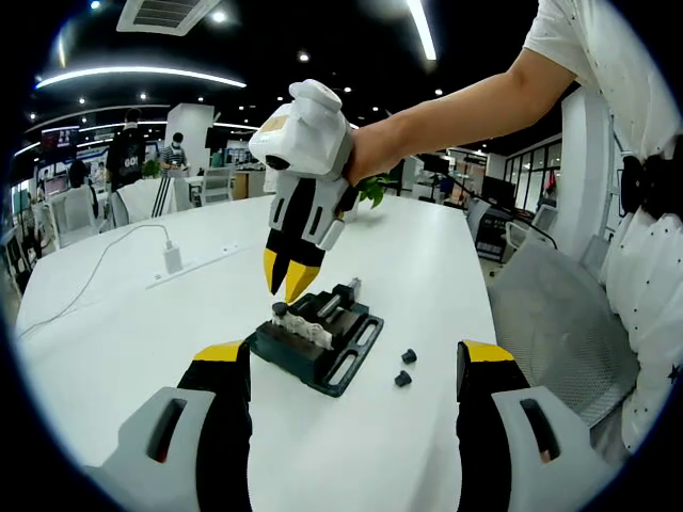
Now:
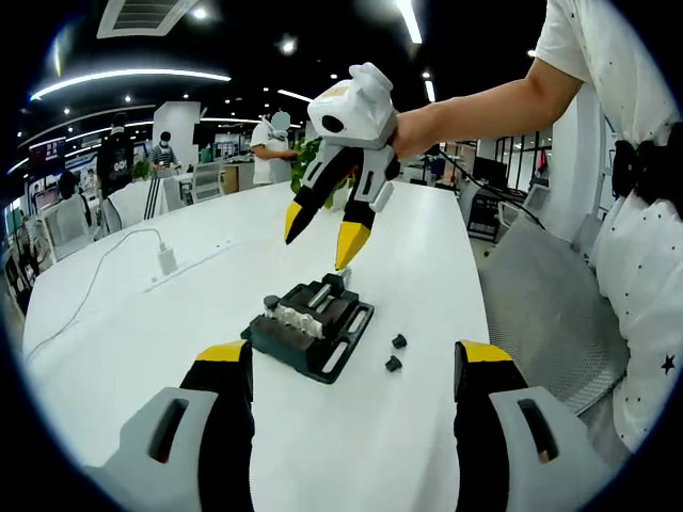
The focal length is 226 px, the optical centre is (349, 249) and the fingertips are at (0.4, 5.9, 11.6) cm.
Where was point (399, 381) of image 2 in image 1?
[407, 395]
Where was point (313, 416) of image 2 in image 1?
[318, 427]
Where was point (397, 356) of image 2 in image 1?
[407, 371]
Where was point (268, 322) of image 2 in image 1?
[275, 330]
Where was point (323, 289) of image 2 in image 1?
[333, 300]
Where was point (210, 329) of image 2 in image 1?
[213, 332]
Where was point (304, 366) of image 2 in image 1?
[311, 377]
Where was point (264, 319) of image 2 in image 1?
[271, 326]
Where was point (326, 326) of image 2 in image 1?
[335, 338]
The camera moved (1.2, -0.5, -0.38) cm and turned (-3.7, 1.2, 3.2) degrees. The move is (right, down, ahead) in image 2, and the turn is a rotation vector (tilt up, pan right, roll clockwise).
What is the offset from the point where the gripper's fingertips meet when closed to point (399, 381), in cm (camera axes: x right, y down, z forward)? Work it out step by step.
In image 1: (407, 395)
Lens distortion: too large to triangulate
Depth ≈ 22.3 cm
Right of the camera ≈ 5.7 cm
Down from the camera ≈ 15.2 cm
From the fingertips = (right, down, depth) - fingertips = (5.7, 15.2, 22.3) - (0.4, 5.9, 11.6) = (5.3, 9.3, 10.7) cm
Between the fingers? no
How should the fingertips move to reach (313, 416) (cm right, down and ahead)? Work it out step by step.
In image 1: (318, 427)
Lens distortion: too large to triangulate
Depth ≈ 17.7 cm
Right of the camera ≈ -3.6 cm
Down from the camera ≈ 16.7 cm
From the fingertips = (right, down, depth) - fingertips = (-3.6, 16.7, 17.7) - (0.4, 5.9, 11.6) = (-4.0, 10.8, 6.1) cm
Between the fingers? no
